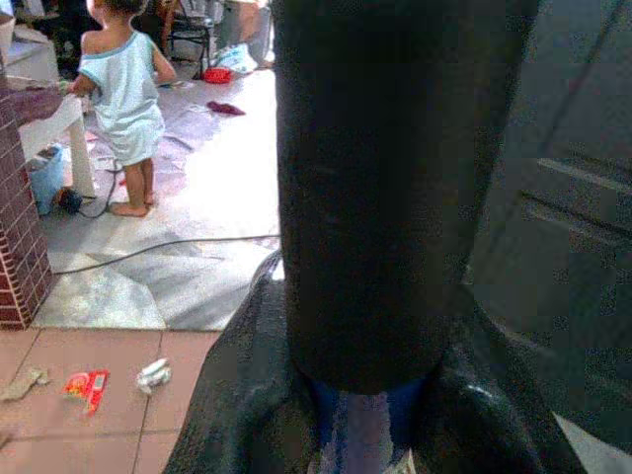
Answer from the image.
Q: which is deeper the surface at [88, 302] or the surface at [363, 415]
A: The surface at [88, 302]
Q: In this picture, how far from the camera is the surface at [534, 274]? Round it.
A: 89 cm
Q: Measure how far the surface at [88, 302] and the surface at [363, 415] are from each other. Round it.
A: 118 cm
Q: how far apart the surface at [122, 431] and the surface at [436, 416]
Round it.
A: 94 cm
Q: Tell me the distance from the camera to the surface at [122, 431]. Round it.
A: 82 cm
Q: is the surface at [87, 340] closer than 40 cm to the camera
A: No
